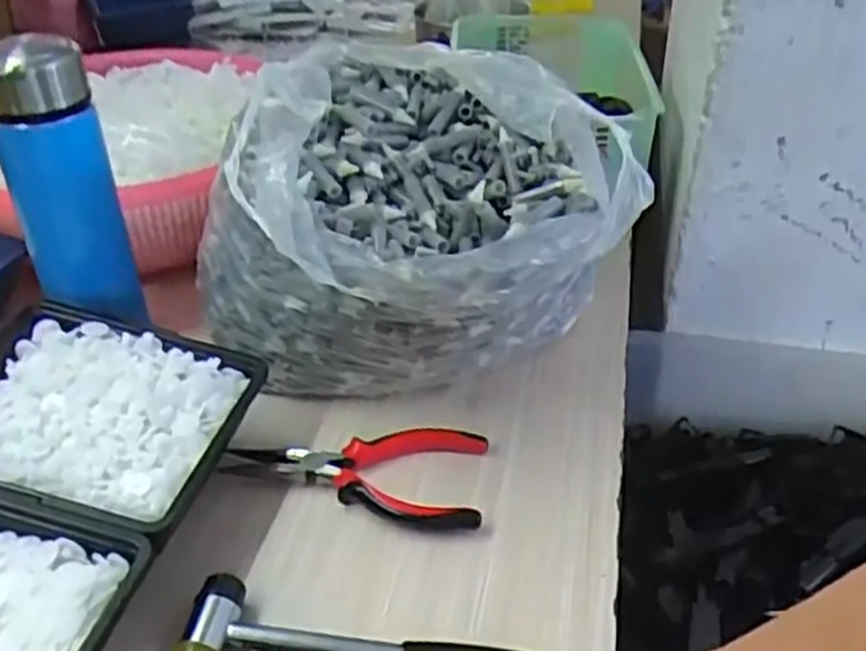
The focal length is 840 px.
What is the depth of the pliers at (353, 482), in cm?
51.3
